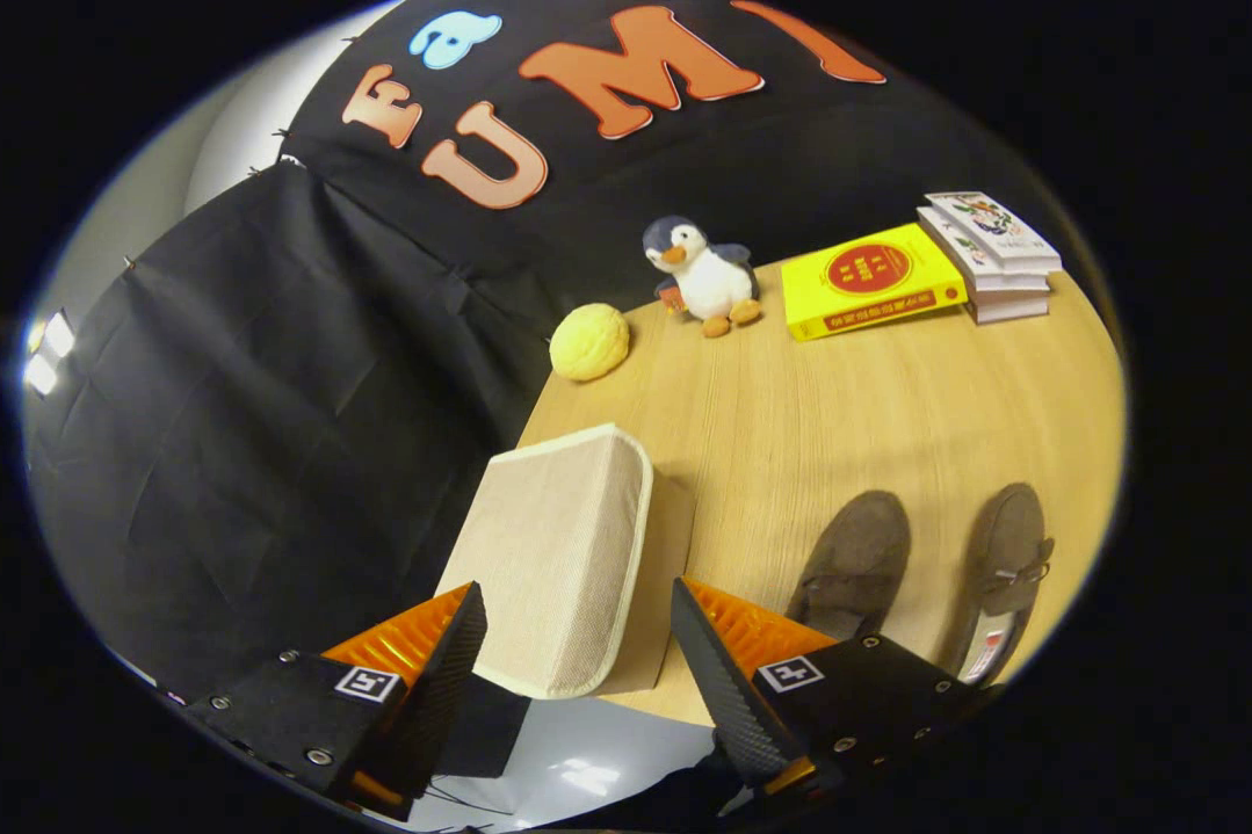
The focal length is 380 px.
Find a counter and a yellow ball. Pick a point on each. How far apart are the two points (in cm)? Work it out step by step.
Counter: pixel (861, 406), depth ≈ 32.9 cm
Yellow ball: pixel (590, 341), depth ≈ 69.5 cm
Offset in the image plane ≈ 32.7 cm
Depth offset = 69.5 − 32.9 = 36.6 cm
Total distance = √(offset in the image plane² + depth offset²) = √(32.7² + 36.6²) = 49.1 cm
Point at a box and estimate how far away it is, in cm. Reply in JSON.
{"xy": [559, 557], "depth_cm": 28.1}
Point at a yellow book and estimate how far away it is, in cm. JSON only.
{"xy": [870, 278], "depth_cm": 34.4}
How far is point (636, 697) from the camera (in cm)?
30.3
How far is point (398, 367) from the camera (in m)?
1.062
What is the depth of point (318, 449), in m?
0.867
